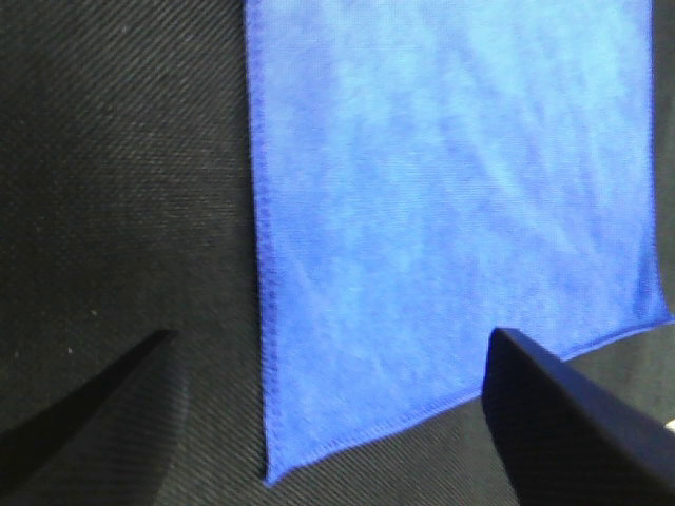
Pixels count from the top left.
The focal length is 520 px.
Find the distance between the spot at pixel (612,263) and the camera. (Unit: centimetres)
35.1 centimetres
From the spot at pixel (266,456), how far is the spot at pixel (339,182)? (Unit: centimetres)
10.0 centimetres
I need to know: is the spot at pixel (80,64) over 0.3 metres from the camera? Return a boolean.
false
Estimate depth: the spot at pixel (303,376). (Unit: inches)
7.3 inches
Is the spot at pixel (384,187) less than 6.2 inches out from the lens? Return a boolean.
false
